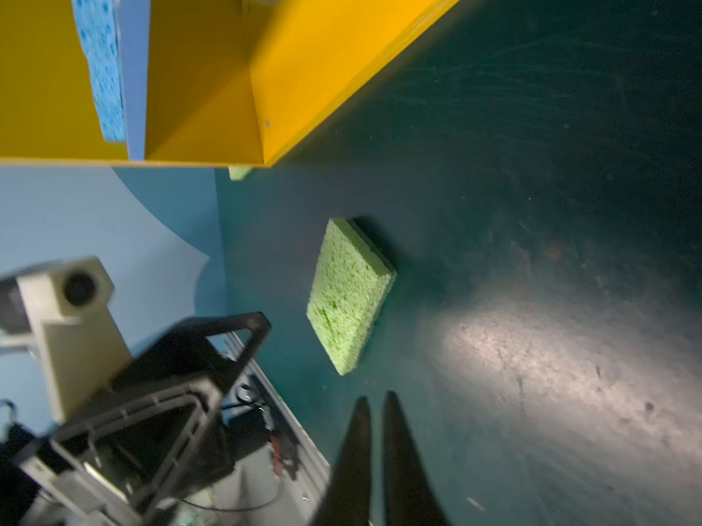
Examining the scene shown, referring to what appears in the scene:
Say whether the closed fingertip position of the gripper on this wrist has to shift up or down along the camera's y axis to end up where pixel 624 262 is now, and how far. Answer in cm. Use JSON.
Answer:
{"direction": "up", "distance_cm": 4.4}

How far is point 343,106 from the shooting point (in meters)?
0.239

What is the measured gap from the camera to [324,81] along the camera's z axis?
0.240 metres

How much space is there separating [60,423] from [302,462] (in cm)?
35.1

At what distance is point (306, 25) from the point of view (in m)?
0.246

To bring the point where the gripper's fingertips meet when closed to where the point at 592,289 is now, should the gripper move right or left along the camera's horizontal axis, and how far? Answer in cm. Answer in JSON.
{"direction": "right", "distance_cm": 9.8}

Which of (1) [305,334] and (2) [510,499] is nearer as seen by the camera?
(2) [510,499]

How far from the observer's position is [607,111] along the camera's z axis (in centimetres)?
10.5

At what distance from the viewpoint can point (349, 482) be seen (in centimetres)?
6.5

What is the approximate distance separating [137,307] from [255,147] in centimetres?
51.4

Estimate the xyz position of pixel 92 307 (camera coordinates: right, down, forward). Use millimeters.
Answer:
(-151, 24, 187)

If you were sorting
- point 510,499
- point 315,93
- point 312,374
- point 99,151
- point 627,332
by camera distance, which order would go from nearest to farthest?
point 627,332
point 510,499
point 315,93
point 99,151
point 312,374

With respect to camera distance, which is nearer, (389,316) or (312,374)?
(389,316)

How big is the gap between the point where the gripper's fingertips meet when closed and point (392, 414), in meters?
0.080

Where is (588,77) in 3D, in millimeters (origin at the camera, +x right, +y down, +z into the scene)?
(95, -70, 108)

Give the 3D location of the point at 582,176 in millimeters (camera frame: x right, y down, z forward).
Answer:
(98, -34, 115)

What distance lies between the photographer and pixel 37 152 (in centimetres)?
26.5

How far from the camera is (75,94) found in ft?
0.915

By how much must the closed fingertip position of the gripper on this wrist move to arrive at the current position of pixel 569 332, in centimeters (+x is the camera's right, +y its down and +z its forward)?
(9.5, -1.4, 3.4)

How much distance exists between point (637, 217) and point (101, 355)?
0.278 meters

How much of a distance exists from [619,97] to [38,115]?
41.0cm

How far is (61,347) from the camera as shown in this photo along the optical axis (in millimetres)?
175

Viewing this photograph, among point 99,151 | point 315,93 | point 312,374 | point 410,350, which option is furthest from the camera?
point 312,374

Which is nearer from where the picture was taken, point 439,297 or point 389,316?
point 439,297

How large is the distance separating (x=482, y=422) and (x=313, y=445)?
0.966ft

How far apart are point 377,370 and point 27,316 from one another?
0.226m

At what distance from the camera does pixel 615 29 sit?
0.098 meters
